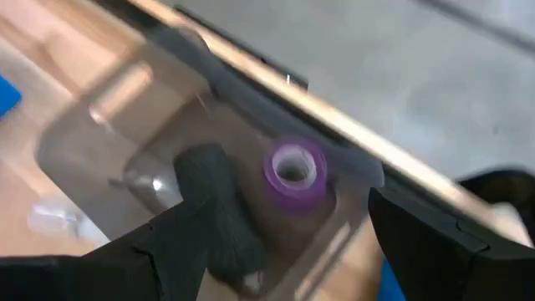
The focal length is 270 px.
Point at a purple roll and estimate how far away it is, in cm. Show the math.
Position in the image: (294, 163)
Opposite edges: (264, 174), (326, 174)
Apparent span = 326 - 264 = 62 px
Physical span: about 4.3 cm
Distance from the camera = focal length * physical span / apparent span = 270 * 4.3 / 62 = 18.7 cm
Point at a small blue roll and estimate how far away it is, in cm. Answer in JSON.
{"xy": [10, 94], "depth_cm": 26.6}
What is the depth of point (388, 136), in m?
1.178
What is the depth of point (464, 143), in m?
1.155
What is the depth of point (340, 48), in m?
1.332
